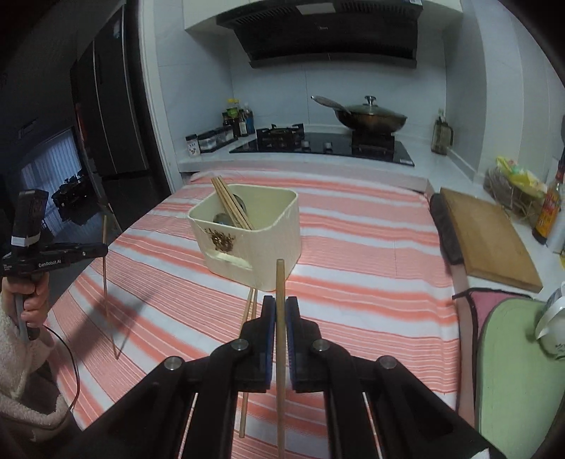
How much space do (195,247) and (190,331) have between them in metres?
0.213

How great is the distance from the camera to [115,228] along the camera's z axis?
168.8cm

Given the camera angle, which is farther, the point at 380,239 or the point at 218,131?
the point at 218,131

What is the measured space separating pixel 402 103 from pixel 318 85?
1.520 ft

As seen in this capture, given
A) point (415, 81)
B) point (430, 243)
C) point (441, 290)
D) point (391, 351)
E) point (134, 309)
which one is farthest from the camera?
point (415, 81)

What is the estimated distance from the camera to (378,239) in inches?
16.52

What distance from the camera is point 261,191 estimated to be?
0.386 meters

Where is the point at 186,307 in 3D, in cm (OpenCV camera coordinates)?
(-15.7, 10.9, 33.6)

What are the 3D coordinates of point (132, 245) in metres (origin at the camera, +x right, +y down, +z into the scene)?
(-0.401, 0.003, 0.495)

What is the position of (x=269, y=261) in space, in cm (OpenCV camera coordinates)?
(-1.3, 2.6, 31.2)

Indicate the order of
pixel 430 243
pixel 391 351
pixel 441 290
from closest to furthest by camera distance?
pixel 391 351 → pixel 441 290 → pixel 430 243

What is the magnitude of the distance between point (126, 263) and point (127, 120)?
84.0 centimetres

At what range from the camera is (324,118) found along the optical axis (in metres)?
1.053

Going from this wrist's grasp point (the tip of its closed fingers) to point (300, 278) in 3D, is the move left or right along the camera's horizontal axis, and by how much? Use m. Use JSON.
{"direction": "right", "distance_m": 0.036}

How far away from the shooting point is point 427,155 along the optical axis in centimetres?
74.0

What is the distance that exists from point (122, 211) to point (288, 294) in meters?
1.591

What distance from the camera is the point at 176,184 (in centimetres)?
92.2

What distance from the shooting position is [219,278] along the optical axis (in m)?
0.383

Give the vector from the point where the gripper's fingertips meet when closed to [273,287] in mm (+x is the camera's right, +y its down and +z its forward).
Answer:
(-9, 33, 217)

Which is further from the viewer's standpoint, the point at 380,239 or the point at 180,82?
the point at 180,82

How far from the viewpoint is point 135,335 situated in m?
0.288

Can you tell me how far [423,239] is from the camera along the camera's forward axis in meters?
0.394

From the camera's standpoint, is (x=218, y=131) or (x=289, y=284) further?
(x=218, y=131)

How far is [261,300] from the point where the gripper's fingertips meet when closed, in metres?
0.213

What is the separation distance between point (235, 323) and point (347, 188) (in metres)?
0.491

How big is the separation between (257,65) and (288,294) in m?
1.238

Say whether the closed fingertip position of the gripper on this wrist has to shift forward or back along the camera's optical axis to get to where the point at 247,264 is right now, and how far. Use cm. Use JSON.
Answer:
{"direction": "forward", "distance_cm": 19.7}
